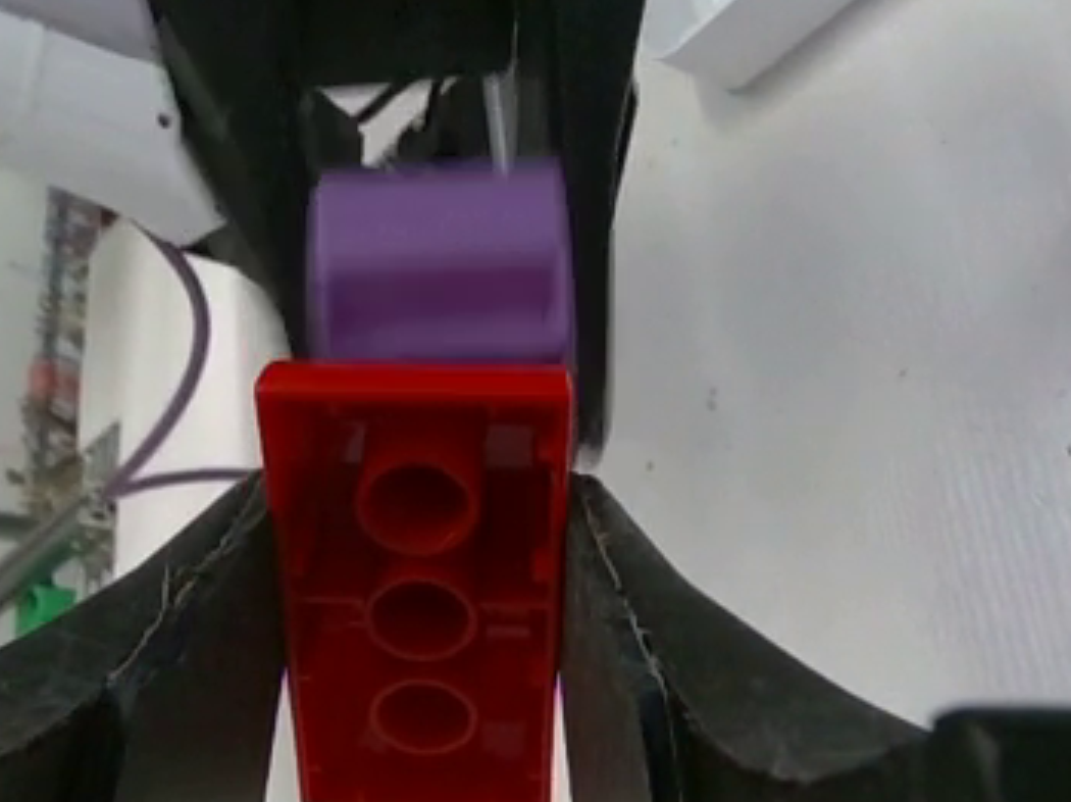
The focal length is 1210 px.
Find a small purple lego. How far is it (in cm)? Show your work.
Pixel: (432, 261)
Endpoints: (310, 263), (567, 263)
Apparent size = 567 − 310 = 257 px
Physical size ≈ 3.1 cm
Depth = focal length × physical size / apparent size = 1210 × 3.1 / 257 = 14.6 cm
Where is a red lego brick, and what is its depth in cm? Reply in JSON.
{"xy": [414, 475], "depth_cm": 13.1}
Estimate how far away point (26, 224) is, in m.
2.627
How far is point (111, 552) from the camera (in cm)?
94.5
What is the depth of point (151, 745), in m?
0.082
